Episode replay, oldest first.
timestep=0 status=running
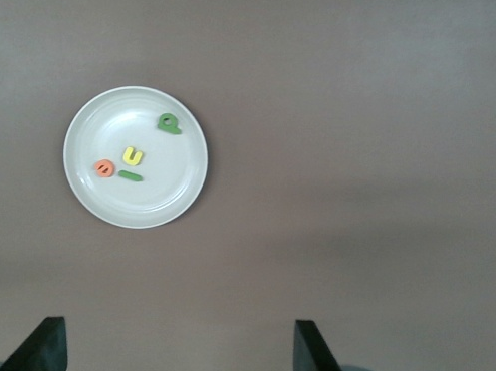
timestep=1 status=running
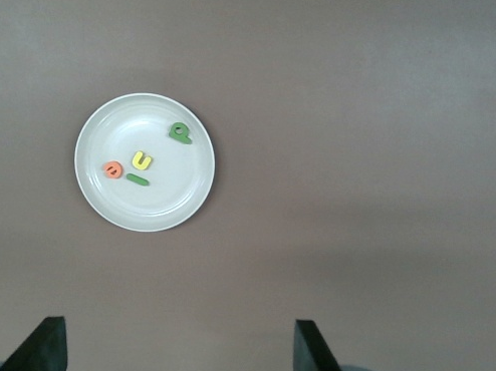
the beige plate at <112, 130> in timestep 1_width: 200 mm
